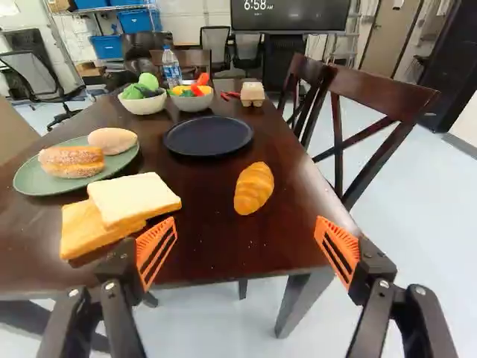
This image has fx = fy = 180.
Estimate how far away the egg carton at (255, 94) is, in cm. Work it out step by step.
Actual size ≈ 9.7 cm
Edge pixels: (240, 94), (264, 94)
Apparent size = 264 - 240 = 24 px
Distance from the camera = focal length * actual size / apparent size = 180 * 9.7 / 24 = 72.7 cm
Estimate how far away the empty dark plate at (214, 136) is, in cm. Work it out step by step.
Actual size ≈ 25.4 cm
Edge pixels: (165, 136), (253, 136)
Apparent size = 253 - 165 = 88 px
Distance from the camera = focal length * actual size / apparent size = 180 * 25.4 / 88 = 52.0 cm
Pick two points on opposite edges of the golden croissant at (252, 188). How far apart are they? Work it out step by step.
Actual size ≈ 7.1 cm
Edge pixels: (235, 188), (273, 188)
Apparent size = 273 - 235 = 38 px
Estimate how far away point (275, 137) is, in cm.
52.8
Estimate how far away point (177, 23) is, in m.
2.76
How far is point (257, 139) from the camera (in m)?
0.52
